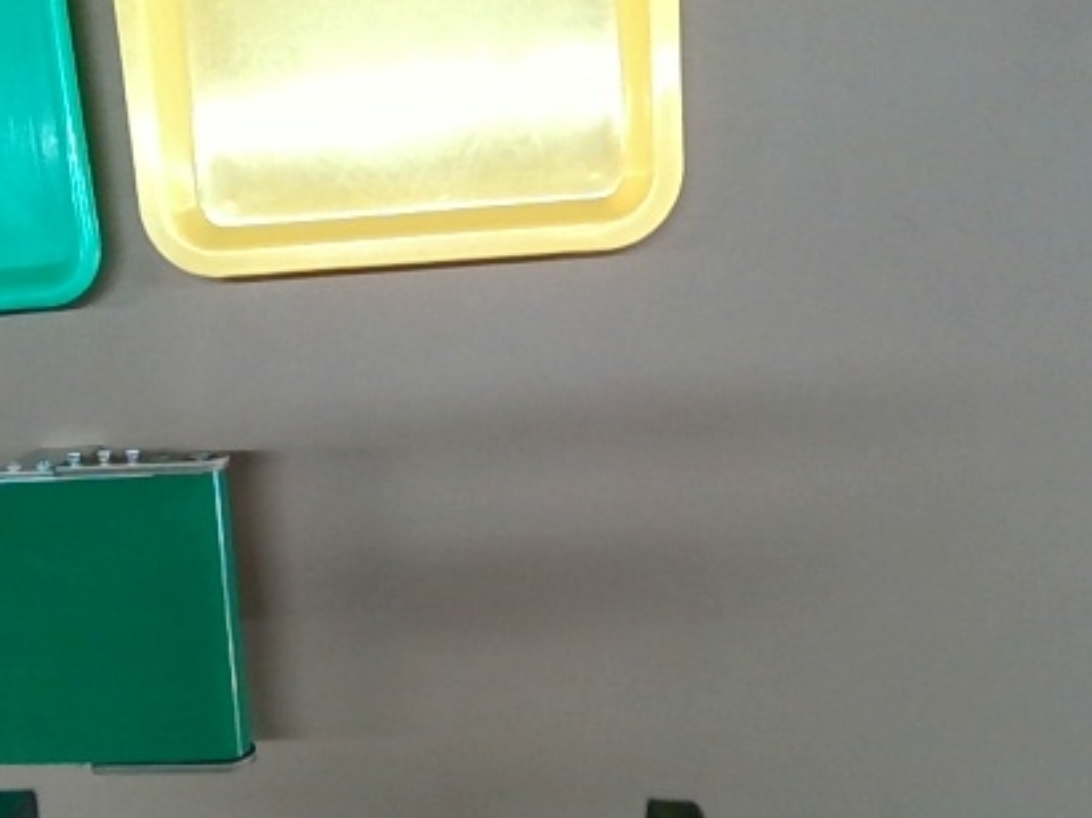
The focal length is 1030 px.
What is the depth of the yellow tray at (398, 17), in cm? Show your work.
True size ≈ 26.7 cm
Edges: (121, 42), (678, 27)
Size in the image = √((678 − 121)² + (42 − 27)²) = 557 px
Depth = focal length × true size / size in the image = 1030 × 26.7 / 557 = 49.4 cm
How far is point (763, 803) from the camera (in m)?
0.58
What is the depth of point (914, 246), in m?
0.51
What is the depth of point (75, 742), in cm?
52.1
